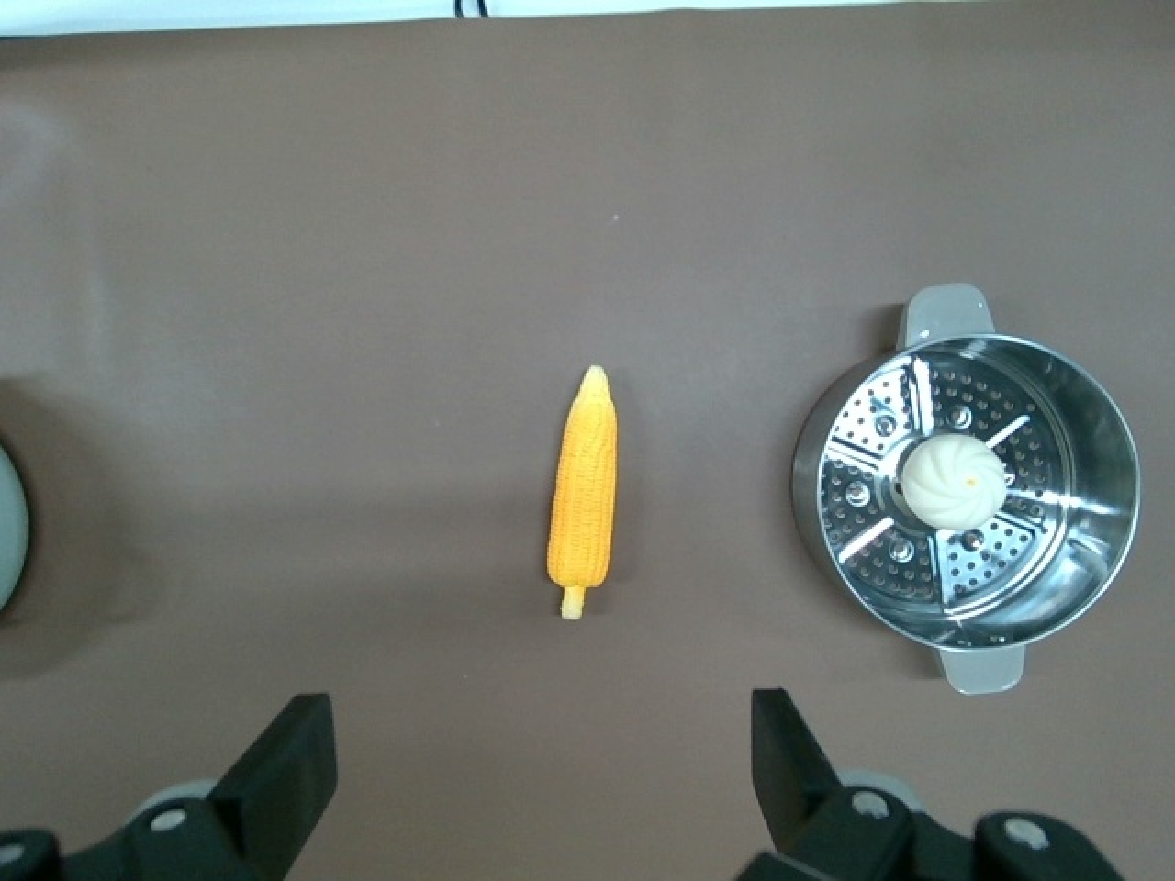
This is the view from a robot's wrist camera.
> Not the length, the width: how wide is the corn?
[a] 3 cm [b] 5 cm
[b] 5 cm
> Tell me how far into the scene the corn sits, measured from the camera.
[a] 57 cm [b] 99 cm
[a] 57 cm
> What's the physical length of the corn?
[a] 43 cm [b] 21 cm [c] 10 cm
[b] 21 cm
